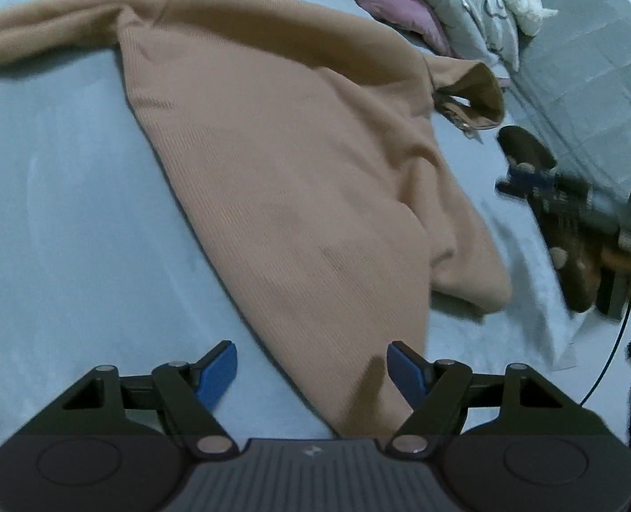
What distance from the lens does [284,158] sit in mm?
212

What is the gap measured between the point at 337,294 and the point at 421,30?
57.9cm

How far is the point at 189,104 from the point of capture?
18.3 cm

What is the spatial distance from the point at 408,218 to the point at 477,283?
0.084m

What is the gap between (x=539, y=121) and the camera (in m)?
0.691

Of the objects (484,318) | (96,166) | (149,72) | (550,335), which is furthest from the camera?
(550,335)

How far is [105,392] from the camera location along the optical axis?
0.070 m

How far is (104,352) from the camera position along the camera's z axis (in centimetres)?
12.1

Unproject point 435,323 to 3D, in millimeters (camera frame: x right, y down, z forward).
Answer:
(96, 53, 251)

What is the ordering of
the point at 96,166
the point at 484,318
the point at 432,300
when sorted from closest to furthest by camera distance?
the point at 96,166
the point at 432,300
the point at 484,318

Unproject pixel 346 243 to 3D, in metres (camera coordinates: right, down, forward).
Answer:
(0.019, -0.008, 0.200)

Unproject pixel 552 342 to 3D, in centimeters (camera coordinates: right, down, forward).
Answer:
(36.5, 13.0, 40.3)

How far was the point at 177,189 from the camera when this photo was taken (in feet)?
0.532

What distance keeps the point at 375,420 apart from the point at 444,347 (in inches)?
4.23

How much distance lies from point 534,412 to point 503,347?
0.970ft

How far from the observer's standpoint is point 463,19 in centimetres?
49.0

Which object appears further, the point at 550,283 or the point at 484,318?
the point at 550,283

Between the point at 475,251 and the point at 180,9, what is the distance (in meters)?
0.313

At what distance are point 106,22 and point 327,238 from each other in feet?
0.728

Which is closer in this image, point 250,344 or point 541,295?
point 250,344

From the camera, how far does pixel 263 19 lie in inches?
8.93

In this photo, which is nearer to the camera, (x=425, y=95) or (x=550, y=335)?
(x=425, y=95)

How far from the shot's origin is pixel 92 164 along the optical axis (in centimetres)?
14.4
